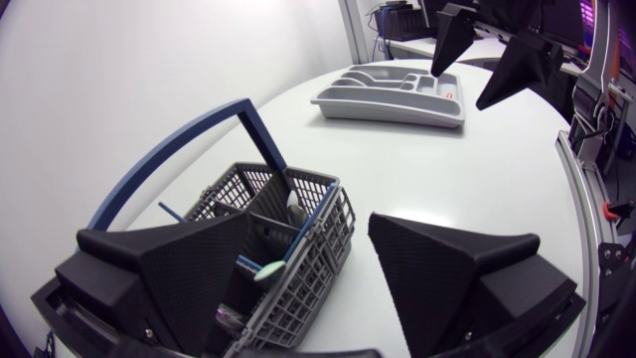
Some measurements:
what is distance of the surface at x=315, y=38 to the camera -> 988 millimetres
Which object lies further away from the lens, the basket at x=288, y=229 or the organizer at x=392, y=94? -> the organizer
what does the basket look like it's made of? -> plastic, by the look of it
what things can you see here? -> dish basket, grey tray, utensils, white table, black grippers
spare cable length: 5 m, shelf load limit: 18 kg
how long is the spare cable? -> The spare cable is 5 m long.
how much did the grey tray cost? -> Can't tell the price of the tray from a photo.
